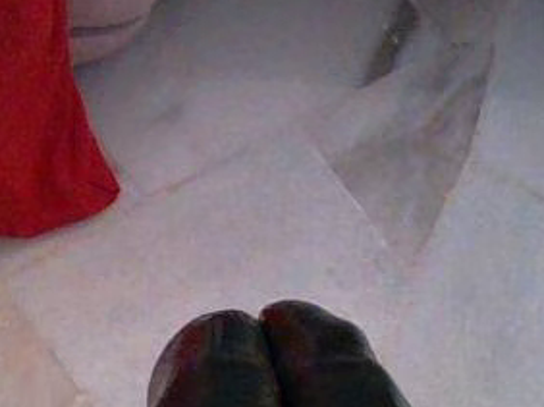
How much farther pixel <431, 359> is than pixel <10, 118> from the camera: 13 centimeters.
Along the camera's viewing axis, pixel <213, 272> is 68 centimeters out.
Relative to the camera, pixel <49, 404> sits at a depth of 63 centimeters.
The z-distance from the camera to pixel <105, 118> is 71 centimeters.
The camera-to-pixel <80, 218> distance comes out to 67 centimeters.
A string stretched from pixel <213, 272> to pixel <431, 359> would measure 21 centimeters.
